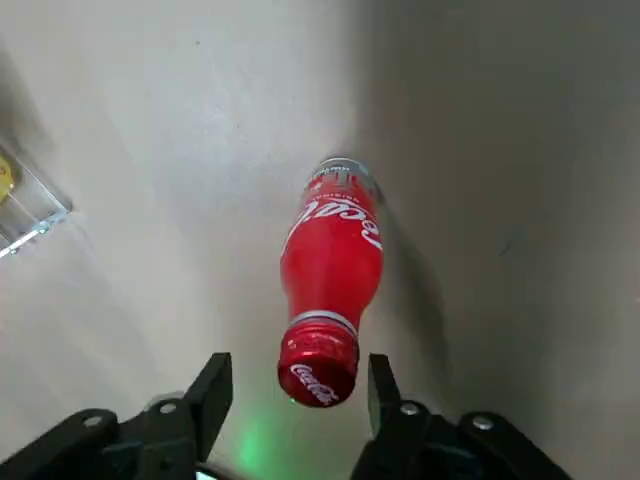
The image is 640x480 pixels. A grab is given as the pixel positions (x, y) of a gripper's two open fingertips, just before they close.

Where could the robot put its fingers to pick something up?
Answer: [[262, 299], [390, 320]]

